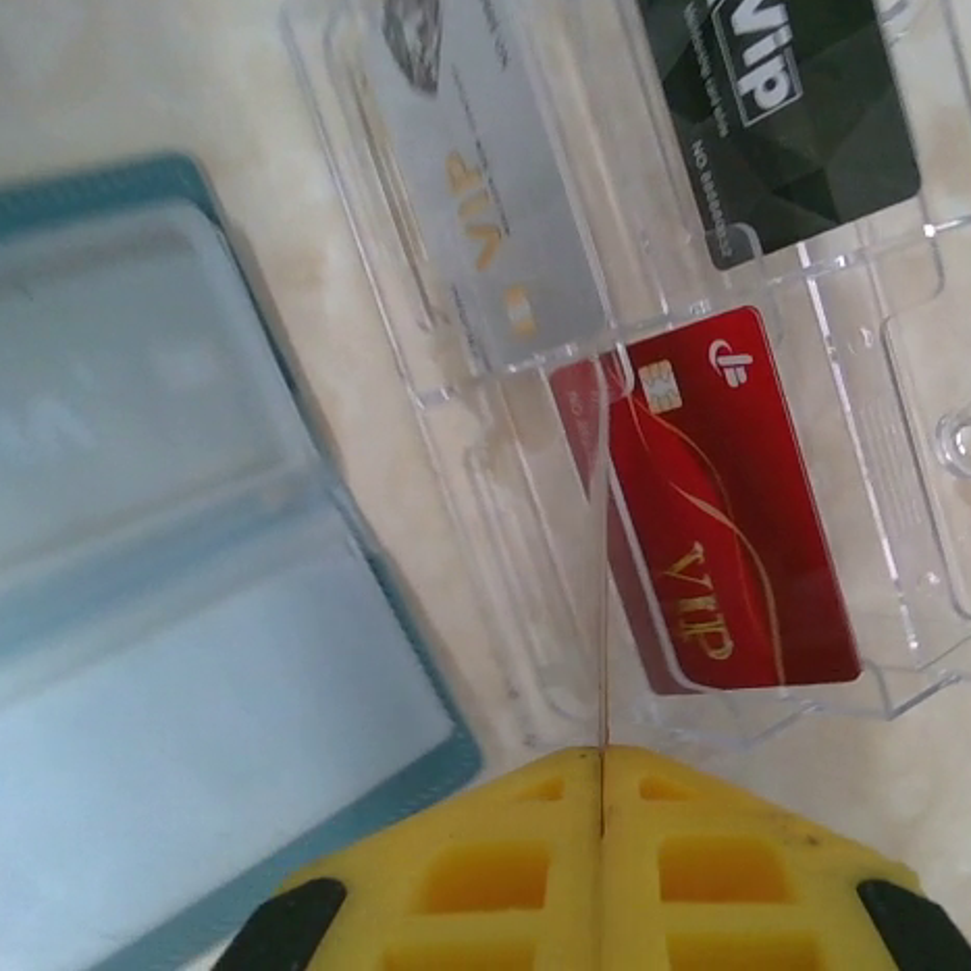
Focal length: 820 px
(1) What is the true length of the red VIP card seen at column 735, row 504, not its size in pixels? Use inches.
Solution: around 3.4 in
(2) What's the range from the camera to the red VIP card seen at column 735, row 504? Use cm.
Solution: around 18.2 cm
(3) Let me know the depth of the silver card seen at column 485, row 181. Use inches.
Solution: around 7.1 in
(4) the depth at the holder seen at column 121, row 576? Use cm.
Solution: around 16.4 cm
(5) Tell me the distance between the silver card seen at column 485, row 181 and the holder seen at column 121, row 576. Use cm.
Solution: around 11.3 cm
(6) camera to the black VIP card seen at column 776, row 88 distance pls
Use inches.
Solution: around 6.7 in
